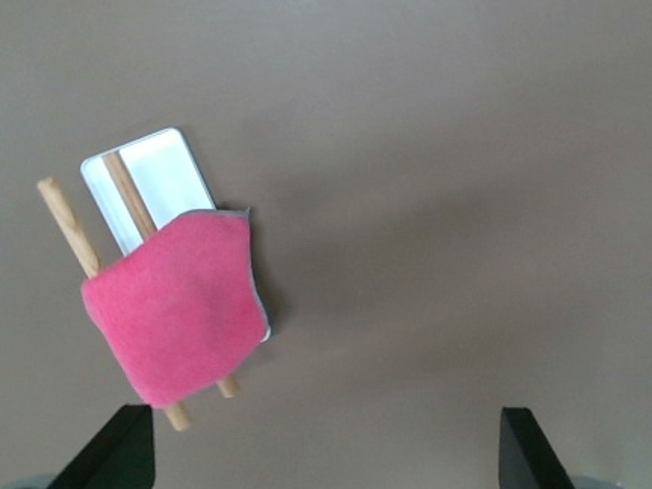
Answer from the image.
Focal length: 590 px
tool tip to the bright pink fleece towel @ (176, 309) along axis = 32.2 cm
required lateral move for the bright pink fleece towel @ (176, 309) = Left
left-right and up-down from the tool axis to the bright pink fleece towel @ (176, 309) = 15.1 cm left, 6.2 cm down
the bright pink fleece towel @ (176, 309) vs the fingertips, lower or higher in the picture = Higher
